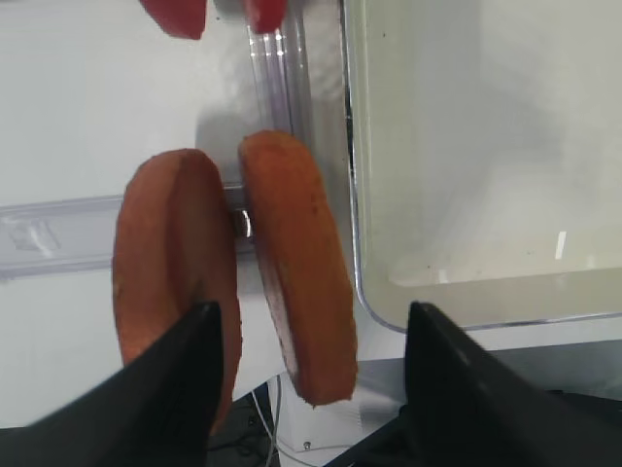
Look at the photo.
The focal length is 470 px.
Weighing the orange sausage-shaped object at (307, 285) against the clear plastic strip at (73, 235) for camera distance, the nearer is the orange sausage-shaped object.
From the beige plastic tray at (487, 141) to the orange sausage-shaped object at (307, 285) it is 0.122m.
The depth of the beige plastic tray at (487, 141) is 0.204m.
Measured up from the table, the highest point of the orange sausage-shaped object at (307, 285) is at 0.097m.
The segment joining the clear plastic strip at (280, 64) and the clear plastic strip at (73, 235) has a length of 0.121m.
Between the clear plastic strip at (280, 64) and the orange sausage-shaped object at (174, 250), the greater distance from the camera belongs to the clear plastic strip.
